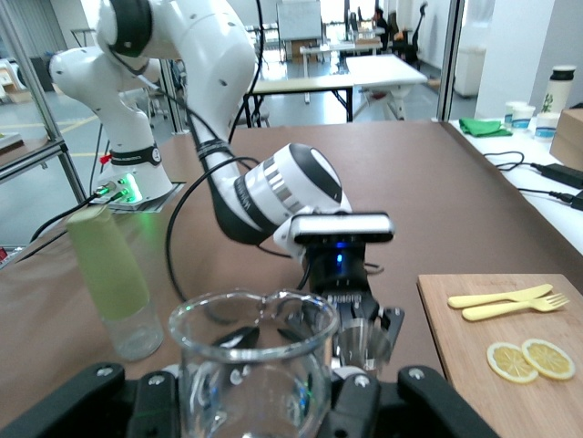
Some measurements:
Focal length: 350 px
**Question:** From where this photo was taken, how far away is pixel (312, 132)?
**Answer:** around 1442 millimeters

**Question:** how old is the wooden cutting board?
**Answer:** I can't tell the board's age from a photo.

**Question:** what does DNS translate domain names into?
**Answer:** IP addresses

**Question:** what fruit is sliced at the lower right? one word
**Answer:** Lemon

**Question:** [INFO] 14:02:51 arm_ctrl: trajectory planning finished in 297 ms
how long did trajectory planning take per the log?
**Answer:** Trajectory planning took 297 ms.

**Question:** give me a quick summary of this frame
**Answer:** A white robot arm stands over a brown table in a lab-like room, with a clear glass vessel up front and a wooden board holding yellow items on the right.

